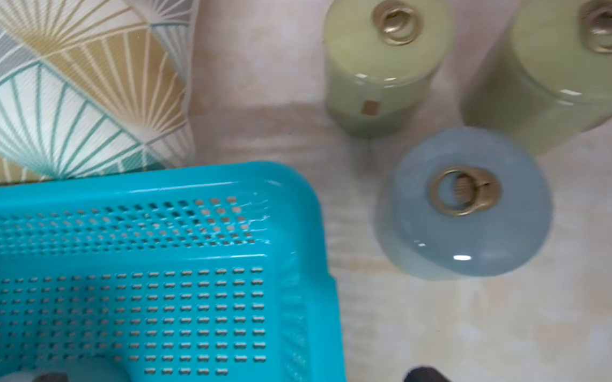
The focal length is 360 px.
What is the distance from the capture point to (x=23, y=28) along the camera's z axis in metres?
0.195

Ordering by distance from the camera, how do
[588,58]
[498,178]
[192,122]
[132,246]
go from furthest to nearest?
[192,122] > [132,246] > [588,58] > [498,178]

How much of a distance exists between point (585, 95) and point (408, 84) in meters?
0.093

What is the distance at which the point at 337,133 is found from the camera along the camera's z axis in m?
0.331

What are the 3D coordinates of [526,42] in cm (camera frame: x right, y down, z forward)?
(12.7, -8.3, 25.0)

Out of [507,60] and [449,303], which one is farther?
[449,303]

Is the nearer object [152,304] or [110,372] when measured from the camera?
[110,372]

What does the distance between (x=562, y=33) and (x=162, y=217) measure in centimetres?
26.8

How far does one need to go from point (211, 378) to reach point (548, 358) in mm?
238

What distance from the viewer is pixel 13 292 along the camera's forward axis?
291 mm

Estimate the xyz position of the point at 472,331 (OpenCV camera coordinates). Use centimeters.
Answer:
(11.5, 9.4, 28.7)

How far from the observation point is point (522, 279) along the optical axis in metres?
0.298

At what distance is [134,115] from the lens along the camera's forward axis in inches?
8.80

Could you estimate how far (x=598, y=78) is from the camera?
24.3 cm

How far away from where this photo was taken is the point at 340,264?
0.299m

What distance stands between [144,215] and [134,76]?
0.090m

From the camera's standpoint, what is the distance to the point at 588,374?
28.2 centimetres

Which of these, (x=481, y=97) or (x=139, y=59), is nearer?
(x=139, y=59)

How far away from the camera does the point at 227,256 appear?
29.7cm

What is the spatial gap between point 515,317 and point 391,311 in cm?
8.2

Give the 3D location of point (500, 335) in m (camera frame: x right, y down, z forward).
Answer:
(0.132, 0.095, 0.287)

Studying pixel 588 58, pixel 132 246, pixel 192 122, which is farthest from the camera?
pixel 192 122

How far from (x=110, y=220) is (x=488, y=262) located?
0.235m
